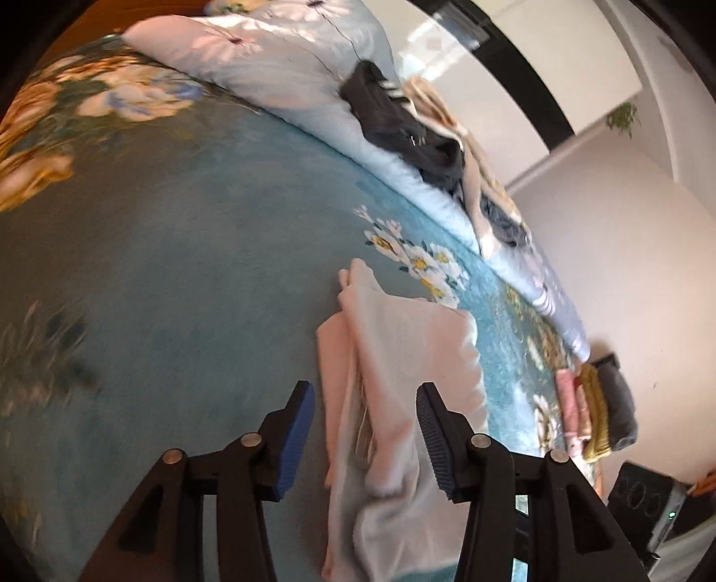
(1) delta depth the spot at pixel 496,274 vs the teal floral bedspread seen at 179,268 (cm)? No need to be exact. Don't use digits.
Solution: Forty-two centimetres.
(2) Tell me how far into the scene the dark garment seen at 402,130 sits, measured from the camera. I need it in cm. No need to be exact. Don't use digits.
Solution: Thirty-six centimetres.
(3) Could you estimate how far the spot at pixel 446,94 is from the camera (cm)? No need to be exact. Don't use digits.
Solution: One hundred twenty centimetres.
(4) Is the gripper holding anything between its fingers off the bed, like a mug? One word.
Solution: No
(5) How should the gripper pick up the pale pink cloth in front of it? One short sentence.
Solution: Pinch a raised fold and lift slowly so the soft fabric doesn't slip.
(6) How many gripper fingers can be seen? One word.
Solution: Two
